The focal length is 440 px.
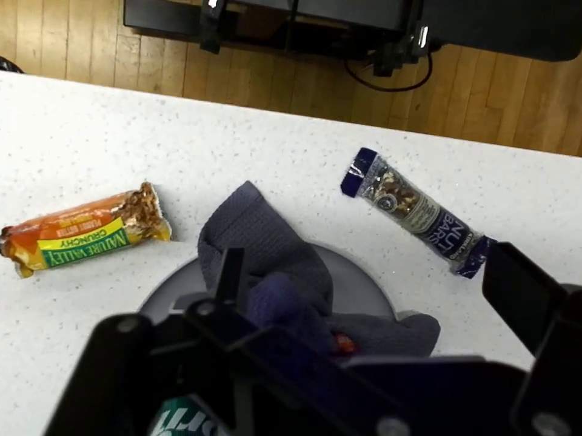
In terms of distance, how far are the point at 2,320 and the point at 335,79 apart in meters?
1.07

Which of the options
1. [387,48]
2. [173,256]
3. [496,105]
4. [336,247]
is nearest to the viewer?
[173,256]

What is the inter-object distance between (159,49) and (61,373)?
0.98 m

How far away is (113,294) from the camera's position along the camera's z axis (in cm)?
38.4

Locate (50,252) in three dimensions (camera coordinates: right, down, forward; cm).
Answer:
(-18.8, 2.7, 34.2)

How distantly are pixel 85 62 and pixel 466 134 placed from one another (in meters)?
1.10

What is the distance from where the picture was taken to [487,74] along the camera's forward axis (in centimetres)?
132.8

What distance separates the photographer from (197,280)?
1.268 feet

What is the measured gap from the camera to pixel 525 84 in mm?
1357

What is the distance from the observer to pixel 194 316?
10.9 centimetres

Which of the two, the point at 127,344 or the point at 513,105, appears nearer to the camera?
the point at 127,344

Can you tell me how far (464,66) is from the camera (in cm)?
131.1

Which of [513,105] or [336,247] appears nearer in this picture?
[336,247]

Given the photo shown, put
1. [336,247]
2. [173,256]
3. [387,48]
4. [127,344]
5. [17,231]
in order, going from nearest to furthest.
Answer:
[127,344] < [17,231] < [173,256] < [336,247] < [387,48]

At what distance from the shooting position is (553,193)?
440 mm

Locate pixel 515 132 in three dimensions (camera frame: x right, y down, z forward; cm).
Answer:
(69.7, -26.5, 138.6)

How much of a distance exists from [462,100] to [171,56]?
85.4 cm

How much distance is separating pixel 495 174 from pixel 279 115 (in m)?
0.21

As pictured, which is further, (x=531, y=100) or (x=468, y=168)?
(x=531, y=100)

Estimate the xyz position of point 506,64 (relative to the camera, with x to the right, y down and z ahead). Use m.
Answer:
(0.644, -0.460, 1.331)

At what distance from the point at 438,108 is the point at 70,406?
4.535 feet

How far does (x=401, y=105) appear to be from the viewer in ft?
4.29

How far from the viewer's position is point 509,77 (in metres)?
1.34
